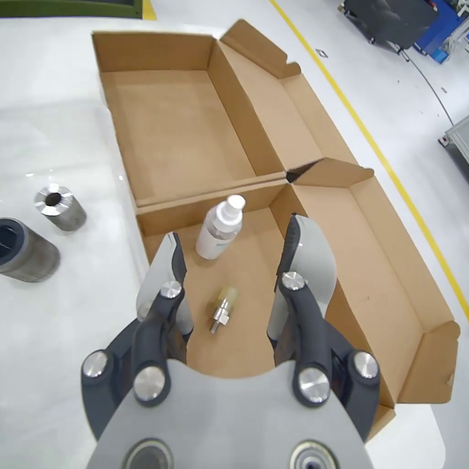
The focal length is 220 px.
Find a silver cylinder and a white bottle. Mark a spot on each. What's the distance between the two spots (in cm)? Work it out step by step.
Silver cylinder: pixel (60, 211), depth: about 23.3 cm
White bottle: pixel (219, 234), depth: about 22.8 cm
Offset across the image: about 17.6 cm
Depth offset = 23.3 - 22.8 = 0.5 cm
Straight-line distance = sqrt(offset across the image^2 + depth offset^2) = sqrt(17.6^2 + 0.5^2) = 17.6 cm
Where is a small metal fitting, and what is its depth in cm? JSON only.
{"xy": [224, 309], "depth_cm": 27.9}
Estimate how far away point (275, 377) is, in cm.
5.9
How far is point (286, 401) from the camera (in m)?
0.054
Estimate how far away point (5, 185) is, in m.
0.267
